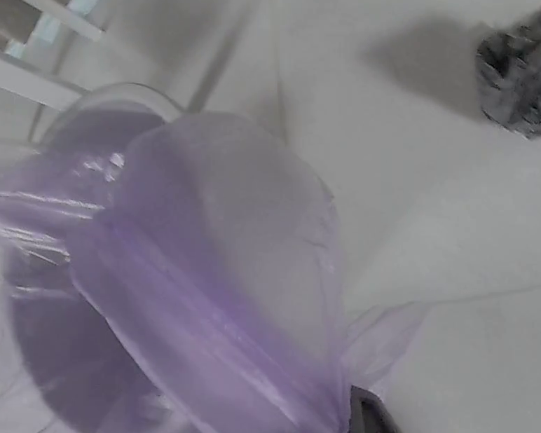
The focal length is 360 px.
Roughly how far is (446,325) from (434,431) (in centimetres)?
11.4

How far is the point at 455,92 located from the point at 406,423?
1.153 feet

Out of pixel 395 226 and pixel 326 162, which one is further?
pixel 326 162

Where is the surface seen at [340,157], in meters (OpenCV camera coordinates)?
(0.077, -0.066, 0.391)

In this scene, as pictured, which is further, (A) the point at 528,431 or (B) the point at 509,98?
(A) the point at 528,431

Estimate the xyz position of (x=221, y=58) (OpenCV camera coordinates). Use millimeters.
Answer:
(-75, -224, 496)

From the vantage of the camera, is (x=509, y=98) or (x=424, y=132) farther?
(x=424, y=132)

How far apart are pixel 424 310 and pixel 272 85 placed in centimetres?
32.0

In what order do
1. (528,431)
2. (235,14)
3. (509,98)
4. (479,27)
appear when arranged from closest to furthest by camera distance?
1. (509,98)
2. (528,431)
3. (479,27)
4. (235,14)

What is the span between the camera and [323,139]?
40.3 cm

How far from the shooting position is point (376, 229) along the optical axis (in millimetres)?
364

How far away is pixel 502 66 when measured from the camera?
0.168m

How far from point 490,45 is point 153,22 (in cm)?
59.0

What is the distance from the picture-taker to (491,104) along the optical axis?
21.0 cm

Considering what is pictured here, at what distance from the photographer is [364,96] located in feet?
1.260

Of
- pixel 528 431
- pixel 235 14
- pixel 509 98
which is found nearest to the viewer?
pixel 509 98

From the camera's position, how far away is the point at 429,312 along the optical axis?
0.328 metres

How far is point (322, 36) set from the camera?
41.9 cm

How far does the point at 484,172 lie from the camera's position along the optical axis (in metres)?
0.313

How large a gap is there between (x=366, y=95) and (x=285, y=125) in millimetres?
104

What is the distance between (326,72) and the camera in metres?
0.410

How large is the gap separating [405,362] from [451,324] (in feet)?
0.201

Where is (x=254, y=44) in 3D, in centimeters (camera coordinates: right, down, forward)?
(-2.7, -23.4, 46.9)
